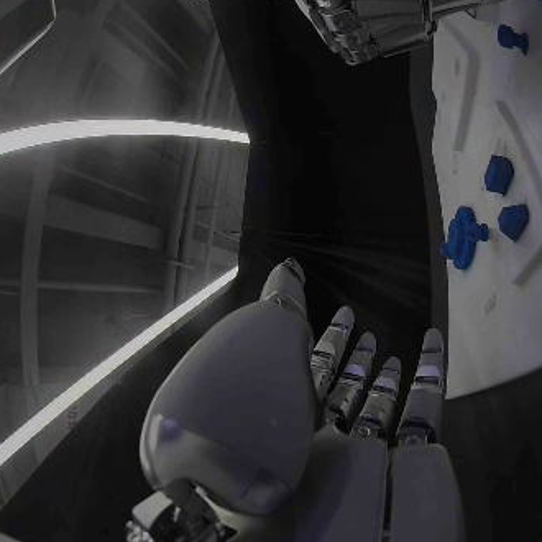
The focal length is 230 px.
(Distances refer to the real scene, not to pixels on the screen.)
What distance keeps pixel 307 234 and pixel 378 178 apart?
0.49 metres

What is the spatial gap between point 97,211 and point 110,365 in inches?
46.02

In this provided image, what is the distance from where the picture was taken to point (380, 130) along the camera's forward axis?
3.463 ft

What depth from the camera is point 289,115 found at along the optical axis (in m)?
1.32

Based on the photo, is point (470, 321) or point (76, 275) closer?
point (470, 321)

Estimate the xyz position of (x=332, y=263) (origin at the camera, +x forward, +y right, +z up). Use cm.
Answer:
(118.0, 33.3, 3.3)

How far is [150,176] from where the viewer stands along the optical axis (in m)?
2.30

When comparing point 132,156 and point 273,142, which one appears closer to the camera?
point 273,142

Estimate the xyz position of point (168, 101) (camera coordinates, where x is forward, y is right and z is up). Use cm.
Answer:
(226.3, -123.6, 166.5)

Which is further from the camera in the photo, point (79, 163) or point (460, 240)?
point (79, 163)

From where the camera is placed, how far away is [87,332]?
1.87m

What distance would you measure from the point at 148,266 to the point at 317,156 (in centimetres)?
210.6

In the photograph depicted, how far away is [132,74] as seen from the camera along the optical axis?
1.79m

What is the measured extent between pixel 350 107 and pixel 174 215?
6.655ft

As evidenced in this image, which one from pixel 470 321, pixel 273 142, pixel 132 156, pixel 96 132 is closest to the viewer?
pixel 470 321

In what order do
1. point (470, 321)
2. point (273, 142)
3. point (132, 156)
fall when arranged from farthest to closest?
point (132, 156)
point (273, 142)
point (470, 321)

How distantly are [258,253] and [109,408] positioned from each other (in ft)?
3.67

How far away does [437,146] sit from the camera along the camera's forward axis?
301 millimetres

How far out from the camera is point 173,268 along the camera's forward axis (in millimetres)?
2408

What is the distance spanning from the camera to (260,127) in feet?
4.90

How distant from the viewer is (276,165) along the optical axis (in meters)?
1.49

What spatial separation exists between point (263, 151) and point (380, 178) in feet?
2.79

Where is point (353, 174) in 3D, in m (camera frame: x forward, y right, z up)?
(1.166, 0.464, 0.435)
